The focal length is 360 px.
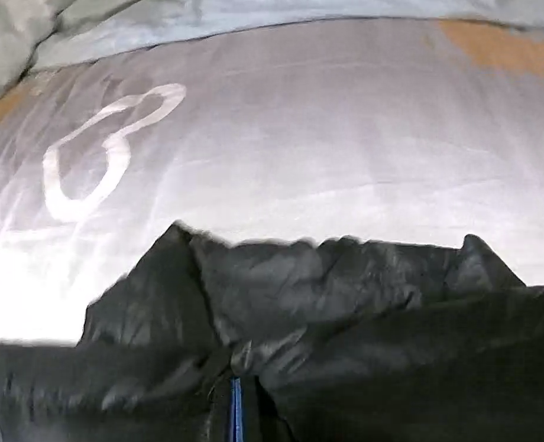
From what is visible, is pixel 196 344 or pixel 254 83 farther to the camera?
pixel 254 83

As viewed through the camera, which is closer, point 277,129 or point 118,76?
point 277,129

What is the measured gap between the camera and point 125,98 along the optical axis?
284mm

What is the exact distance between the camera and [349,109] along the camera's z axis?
20.4 cm

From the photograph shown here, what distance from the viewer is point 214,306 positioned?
0.480 ft

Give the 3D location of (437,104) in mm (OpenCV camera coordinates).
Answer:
(98, -73, 194)

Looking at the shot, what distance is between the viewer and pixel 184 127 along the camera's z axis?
232 mm

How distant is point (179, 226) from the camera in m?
0.172

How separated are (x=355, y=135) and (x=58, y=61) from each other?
0.405 m

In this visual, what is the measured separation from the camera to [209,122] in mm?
229

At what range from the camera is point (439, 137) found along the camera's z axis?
177mm

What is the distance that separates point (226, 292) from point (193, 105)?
0.503 feet

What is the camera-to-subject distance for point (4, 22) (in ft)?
1.148

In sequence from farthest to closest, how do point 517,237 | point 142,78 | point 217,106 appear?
point 142,78 → point 217,106 → point 517,237

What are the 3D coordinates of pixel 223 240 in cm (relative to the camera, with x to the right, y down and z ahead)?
(-2.2, 0.9, 16.6)

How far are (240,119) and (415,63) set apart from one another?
128 millimetres

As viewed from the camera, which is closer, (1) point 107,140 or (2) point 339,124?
(2) point 339,124

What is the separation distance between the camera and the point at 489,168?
6.28 inches

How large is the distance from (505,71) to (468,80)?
40mm

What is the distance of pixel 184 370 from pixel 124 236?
8.6 centimetres

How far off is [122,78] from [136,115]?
85 mm

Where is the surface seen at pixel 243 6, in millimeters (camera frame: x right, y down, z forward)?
(-21, -208, 303)

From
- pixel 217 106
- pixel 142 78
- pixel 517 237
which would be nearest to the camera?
pixel 517 237
